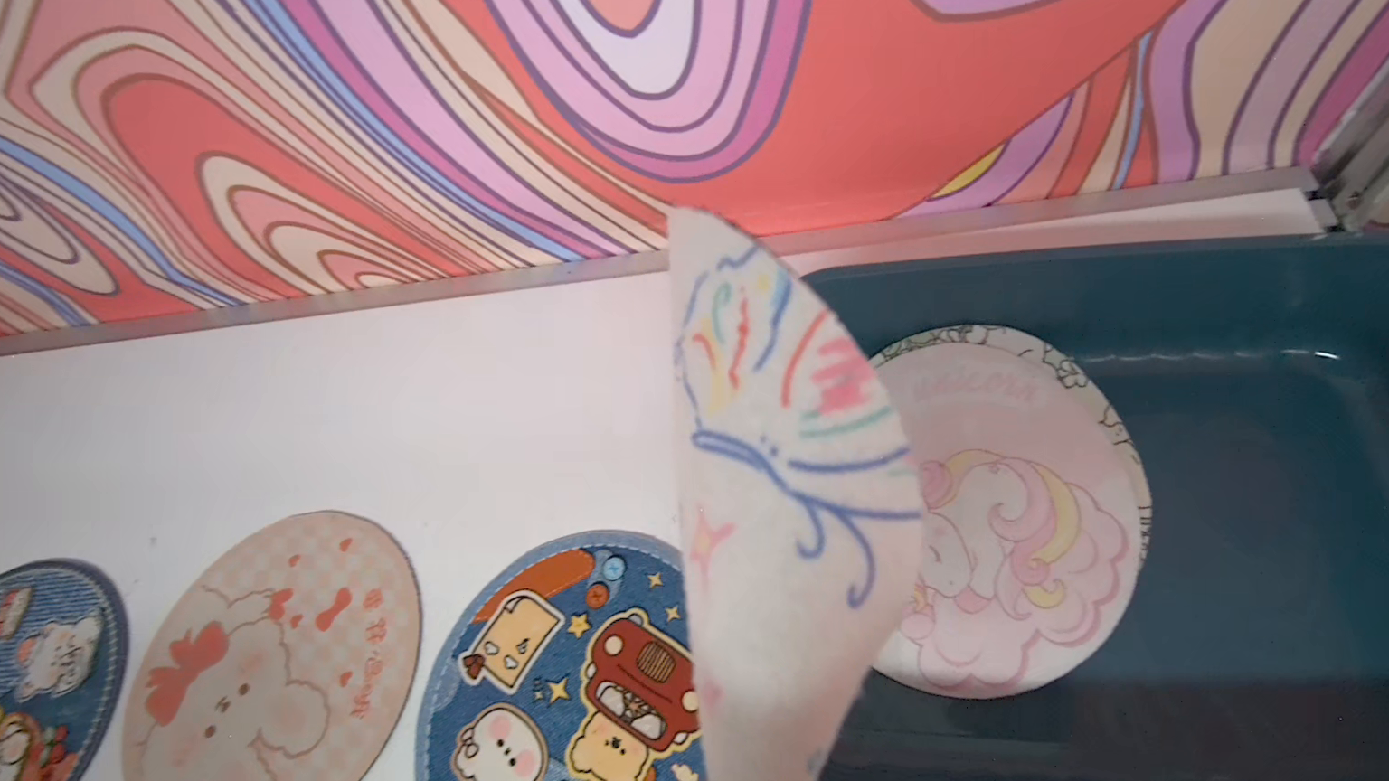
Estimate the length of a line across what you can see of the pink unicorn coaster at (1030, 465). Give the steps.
True size ≈ 18.6 cm
Opposite edges: (1010, 329), (1014, 694)
Size in the image = √((1014 − 1010)² + (694 − 329)²) = 365 px
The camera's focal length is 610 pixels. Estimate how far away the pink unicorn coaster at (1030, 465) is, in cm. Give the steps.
Depth = focal length × true size ÷ size in the image = 610 × 18.6 ÷ 365 = 31.1 cm
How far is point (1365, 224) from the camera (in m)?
0.411
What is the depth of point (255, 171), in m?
0.405
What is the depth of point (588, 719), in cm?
31.7
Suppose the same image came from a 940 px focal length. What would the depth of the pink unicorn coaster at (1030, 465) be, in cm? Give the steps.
Depth = focal length × true size ÷ size in the image = 940 × 18.6 ÷ 365 = 47.9 cm
